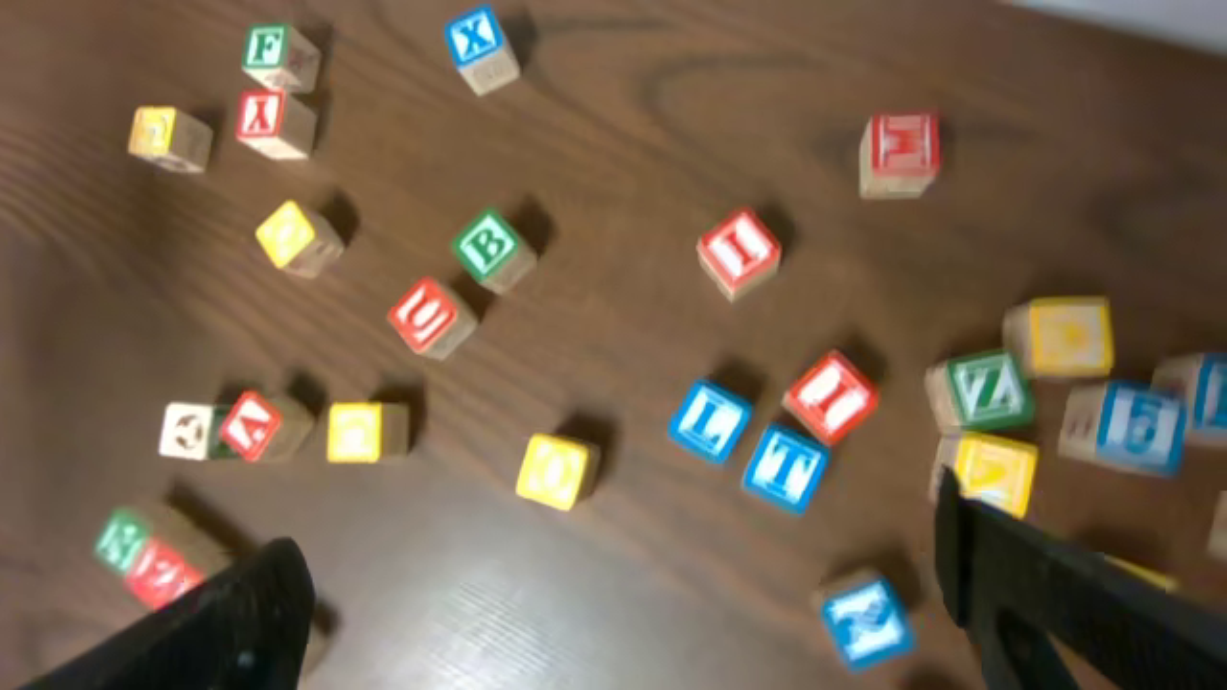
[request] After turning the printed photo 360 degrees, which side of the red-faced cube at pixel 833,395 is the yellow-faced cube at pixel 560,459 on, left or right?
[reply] left
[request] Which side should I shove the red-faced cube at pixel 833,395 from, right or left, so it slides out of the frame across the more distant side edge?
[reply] right
